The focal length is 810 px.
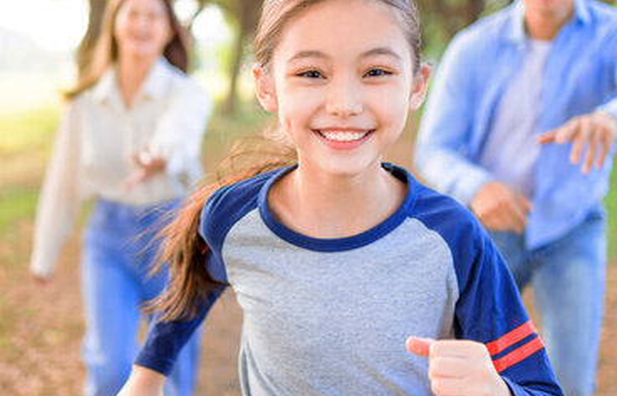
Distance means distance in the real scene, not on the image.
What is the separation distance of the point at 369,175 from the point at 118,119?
9.02ft

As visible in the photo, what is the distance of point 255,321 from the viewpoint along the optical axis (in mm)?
1963

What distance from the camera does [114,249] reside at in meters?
4.05

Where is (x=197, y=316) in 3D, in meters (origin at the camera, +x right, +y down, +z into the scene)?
(-0.31, 0.33, 2.26)

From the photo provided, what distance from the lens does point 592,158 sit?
2.64m

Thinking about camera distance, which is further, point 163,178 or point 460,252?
point 163,178

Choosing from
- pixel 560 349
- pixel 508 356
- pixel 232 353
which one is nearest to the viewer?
pixel 508 356

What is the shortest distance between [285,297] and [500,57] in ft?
6.67

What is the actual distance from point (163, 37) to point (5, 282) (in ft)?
15.0

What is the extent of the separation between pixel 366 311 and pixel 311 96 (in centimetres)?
49

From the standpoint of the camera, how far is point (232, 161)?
2.35 meters

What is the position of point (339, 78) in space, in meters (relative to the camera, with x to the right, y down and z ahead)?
(0.07, -0.26, 1.75)

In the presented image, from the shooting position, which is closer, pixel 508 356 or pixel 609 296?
pixel 508 356

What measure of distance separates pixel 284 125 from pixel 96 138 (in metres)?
2.71

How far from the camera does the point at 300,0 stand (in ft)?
5.93

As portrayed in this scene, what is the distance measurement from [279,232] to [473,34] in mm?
2019

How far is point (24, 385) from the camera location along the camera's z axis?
18.4ft

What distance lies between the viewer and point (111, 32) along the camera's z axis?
15.1ft

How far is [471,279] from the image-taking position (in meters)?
1.80

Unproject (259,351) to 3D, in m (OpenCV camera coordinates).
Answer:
(-0.12, 0.38, 1.99)

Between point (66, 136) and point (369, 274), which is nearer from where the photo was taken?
point (369, 274)

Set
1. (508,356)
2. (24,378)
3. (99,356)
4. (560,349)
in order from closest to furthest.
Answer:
(508,356), (560,349), (99,356), (24,378)

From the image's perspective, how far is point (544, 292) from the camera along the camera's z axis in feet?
11.2
